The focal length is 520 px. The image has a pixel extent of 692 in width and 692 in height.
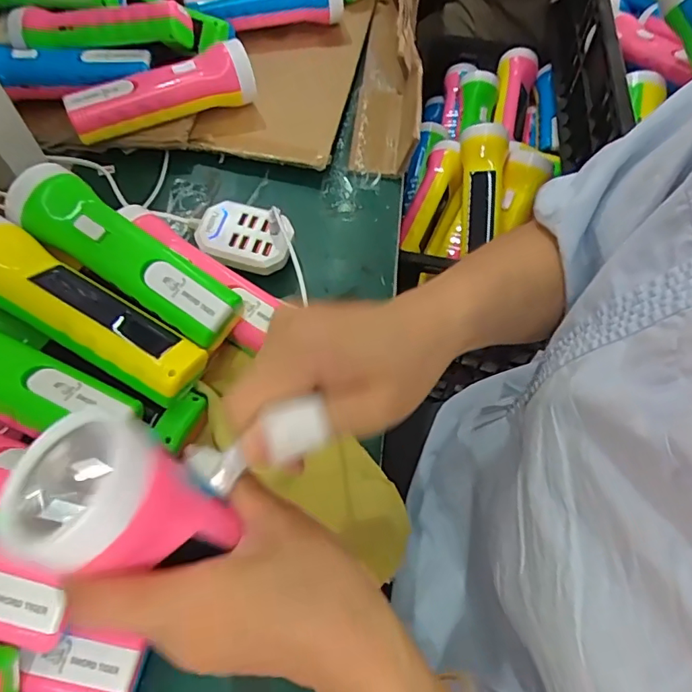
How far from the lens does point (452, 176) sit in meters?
0.587

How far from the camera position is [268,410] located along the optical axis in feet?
0.654

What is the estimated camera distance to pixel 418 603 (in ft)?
1.357

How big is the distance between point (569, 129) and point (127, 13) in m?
0.481

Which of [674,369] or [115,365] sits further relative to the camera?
[115,365]

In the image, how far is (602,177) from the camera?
305mm

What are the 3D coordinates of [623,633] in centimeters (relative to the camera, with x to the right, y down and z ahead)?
(10.6, 11.0, 19.8)

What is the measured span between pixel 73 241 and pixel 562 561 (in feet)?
1.111

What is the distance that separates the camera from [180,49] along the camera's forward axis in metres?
0.485

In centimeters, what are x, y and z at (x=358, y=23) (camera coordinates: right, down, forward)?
(1.3, -34.8, 55.6)

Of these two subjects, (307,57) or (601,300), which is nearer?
(601,300)

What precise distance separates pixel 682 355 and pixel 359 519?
20.5cm

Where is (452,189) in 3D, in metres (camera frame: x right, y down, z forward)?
(0.123, -0.181, 0.596)

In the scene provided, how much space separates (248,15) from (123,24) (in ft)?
0.433

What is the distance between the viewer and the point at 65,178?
0.340 metres

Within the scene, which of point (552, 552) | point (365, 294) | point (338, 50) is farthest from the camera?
point (338, 50)

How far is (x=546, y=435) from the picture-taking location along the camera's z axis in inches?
10.33

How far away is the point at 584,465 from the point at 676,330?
0.227ft

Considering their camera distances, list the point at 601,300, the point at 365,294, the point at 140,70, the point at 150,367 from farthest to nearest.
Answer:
the point at 140,70 > the point at 365,294 > the point at 150,367 > the point at 601,300

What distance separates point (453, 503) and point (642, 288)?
235 millimetres

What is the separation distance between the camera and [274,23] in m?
0.549

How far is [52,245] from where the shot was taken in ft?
1.117

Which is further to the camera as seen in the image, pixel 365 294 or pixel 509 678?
pixel 365 294
